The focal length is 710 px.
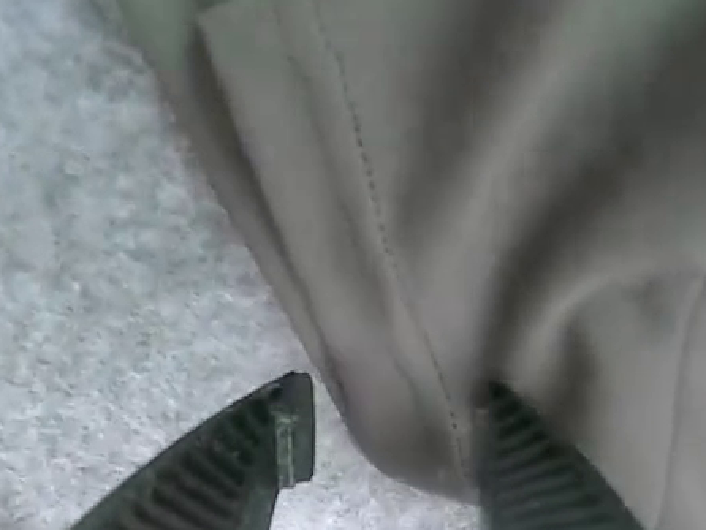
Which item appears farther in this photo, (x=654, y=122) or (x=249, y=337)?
(x=249, y=337)

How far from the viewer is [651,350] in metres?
0.134

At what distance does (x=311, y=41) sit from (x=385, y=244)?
37 millimetres

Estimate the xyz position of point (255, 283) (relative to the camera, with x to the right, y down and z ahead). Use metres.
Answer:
(-0.019, 0.004, 0.142)

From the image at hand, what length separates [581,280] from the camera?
128mm

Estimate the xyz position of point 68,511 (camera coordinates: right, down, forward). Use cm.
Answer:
(-6.8, 5.9, 17.0)

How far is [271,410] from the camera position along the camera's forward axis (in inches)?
4.71

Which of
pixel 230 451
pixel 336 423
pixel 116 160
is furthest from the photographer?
pixel 336 423

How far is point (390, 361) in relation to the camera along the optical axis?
13.8cm

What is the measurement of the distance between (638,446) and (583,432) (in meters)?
0.012

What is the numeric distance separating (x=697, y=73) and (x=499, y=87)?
0.104ft

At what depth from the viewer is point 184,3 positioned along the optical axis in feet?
0.390

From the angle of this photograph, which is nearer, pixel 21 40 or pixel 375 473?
pixel 21 40

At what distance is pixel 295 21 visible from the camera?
114 mm

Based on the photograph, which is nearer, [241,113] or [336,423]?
[241,113]

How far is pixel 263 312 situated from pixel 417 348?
0.105 ft

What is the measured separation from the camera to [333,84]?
118 millimetres

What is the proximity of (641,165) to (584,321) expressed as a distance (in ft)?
0.100

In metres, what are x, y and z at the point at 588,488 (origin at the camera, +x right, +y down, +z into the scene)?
(0.032, 0.031, 0.097)

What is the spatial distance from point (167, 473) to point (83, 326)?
0.190 feet

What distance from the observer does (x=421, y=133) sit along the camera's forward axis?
0.121 meters

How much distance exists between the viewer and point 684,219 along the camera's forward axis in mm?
122

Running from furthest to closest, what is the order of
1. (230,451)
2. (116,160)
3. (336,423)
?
(336,423), (116,160), (230,451)
